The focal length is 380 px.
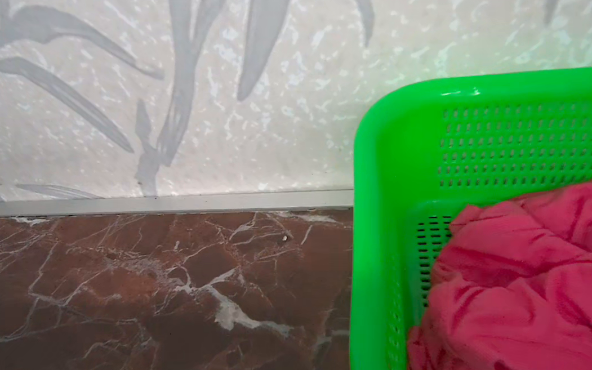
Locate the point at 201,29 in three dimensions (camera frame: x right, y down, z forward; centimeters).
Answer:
(-7.4, -11.2, 30.6)

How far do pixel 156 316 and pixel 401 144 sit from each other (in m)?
0.236

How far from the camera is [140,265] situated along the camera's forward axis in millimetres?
347

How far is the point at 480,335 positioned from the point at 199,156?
0.961 feet

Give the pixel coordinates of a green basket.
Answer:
[385, 225]

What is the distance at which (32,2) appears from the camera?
0.304 m

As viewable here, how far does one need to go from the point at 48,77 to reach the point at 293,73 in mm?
221

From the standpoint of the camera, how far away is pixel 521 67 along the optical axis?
30.0 centimetres

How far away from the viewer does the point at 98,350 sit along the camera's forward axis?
297 millimetres

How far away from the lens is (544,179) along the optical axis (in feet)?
1.032

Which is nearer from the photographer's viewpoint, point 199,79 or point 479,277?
point 479,277

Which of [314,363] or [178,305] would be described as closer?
[314,363]

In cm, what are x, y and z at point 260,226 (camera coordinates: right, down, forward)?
(-3.3, 3.8, 35.5)

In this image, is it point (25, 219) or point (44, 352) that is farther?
point (25, 219)

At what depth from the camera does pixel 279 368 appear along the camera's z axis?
26.6cm

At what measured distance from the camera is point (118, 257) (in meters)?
0.356

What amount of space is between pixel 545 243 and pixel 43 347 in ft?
1.275

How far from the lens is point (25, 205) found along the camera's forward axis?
1.488 feet
